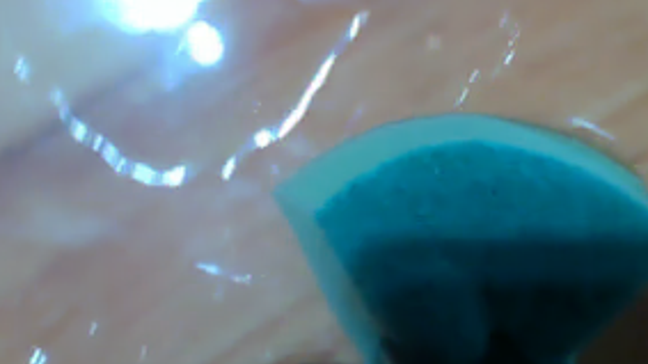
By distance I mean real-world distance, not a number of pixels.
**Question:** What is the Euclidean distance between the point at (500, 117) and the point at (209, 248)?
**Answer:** approximately 2.8 inches

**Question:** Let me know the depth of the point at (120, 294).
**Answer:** approximately 9.0 inches

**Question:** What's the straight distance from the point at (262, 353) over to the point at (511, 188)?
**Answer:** approximately 2.8 inches

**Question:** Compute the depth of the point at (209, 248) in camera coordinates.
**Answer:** approximately 9.0 inches

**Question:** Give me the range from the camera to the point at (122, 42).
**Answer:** approximately 8.8 inches

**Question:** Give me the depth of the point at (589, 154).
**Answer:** approximately 8.5 inches

